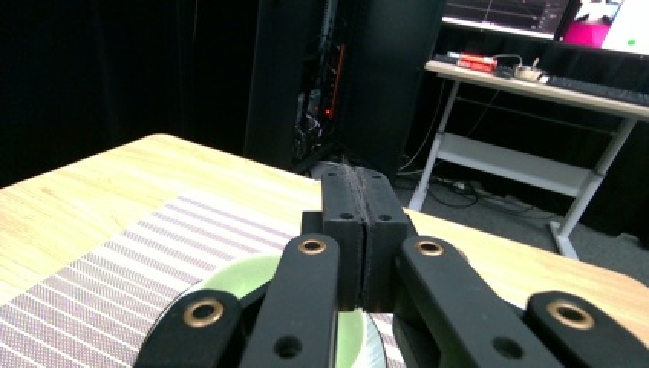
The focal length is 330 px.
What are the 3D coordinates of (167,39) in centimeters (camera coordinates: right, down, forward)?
(-60.5, -56.2, 128.4)

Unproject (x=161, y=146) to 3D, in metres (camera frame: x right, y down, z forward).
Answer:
(-0.287, -0.066, 0.587)

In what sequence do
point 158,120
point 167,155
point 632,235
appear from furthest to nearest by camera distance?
point 632,235 > point 158,120 > point 167,155

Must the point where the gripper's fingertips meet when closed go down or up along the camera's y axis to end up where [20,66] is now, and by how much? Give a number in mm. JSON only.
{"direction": "up", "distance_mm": 314}

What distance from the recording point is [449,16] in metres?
1.526

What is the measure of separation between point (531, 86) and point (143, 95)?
1469mm

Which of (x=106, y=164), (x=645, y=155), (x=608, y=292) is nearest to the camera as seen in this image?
(x=608, y=292)

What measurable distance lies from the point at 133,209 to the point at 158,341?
1.409 ft

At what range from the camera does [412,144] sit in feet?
6.619

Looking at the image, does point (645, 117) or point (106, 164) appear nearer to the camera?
point (106, 164)

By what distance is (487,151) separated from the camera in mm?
1705

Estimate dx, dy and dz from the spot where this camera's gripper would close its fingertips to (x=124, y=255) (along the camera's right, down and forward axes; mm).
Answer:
(-219, 69, 238)

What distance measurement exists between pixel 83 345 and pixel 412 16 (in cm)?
161.6

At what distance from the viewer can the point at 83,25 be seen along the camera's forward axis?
994mm

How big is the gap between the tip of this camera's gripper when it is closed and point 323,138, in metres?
1.938

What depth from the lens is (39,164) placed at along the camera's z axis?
3.209 feet

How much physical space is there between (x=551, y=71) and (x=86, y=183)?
193.8cm

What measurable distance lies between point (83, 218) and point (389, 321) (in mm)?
368

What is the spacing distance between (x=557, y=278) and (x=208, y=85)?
140.2 cm

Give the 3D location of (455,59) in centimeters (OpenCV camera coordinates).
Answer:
(58.5, -55.3, 146.8)

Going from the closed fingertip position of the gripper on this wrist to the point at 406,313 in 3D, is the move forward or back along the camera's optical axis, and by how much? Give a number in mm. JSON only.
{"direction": "back", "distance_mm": 35}

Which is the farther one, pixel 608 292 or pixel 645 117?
pixel 645 117

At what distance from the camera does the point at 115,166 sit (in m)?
0.507

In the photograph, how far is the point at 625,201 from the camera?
1.715 metres

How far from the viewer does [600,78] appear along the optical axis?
155.6 centimetres

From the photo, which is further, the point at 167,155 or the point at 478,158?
the point at 478,158

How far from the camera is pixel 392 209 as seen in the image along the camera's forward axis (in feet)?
0.284
